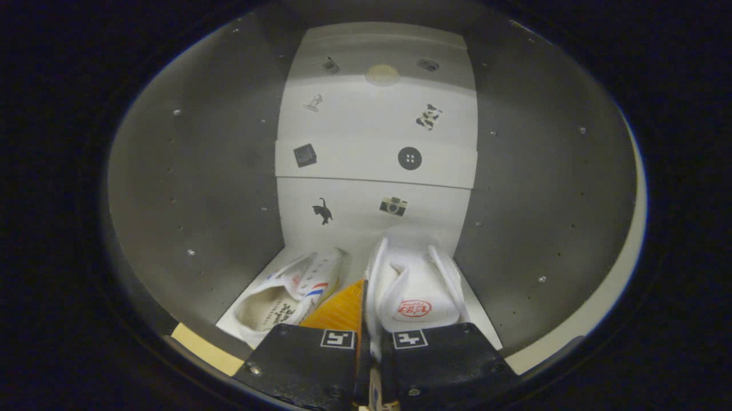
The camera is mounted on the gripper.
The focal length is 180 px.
Q1. Quick one: depth of the round knob-like disc located at (382,74) (centimetres)? No need to be exact. Spell it out.
A1. Twenty-three centimetres

Q2. How do the spot at pixel (228,254) and the white back panel located at (374,148) compare, which is closer to the camera?
A2. The spot at pixel (228,254)

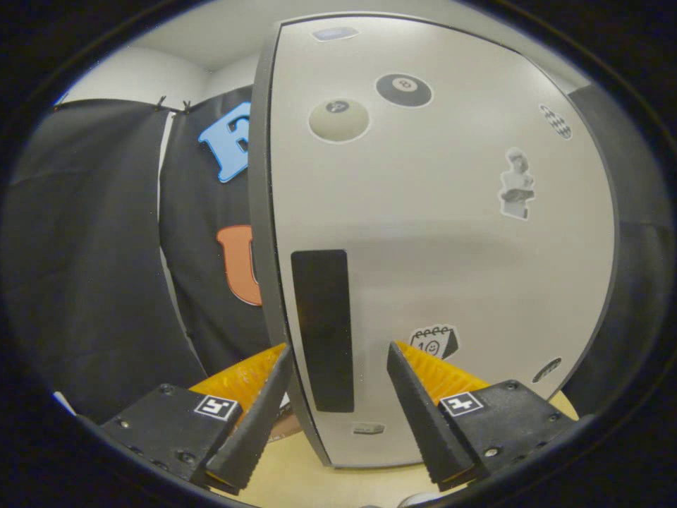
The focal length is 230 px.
Q3. Quick one: depth of the door located at (437,232) (centimetres)? No need to be exact. Spell it out.
A3. Fifteen centimetres

Q4. How do the spot at pixel (169,121) and the spot at pixel (482,212) compare, which is closer to the camera?
A4. The spot at pixel (482,212)

